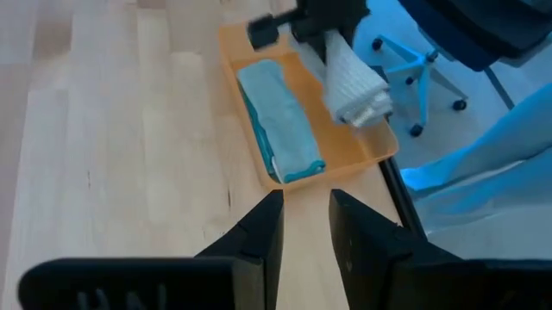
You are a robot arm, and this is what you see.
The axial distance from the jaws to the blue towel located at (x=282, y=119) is 30 cm.
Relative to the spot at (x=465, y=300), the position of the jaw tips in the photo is higher.
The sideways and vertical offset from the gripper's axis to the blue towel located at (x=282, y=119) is 1 cm to the left and 3 cm down.
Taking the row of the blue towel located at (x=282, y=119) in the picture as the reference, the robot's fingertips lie below it.
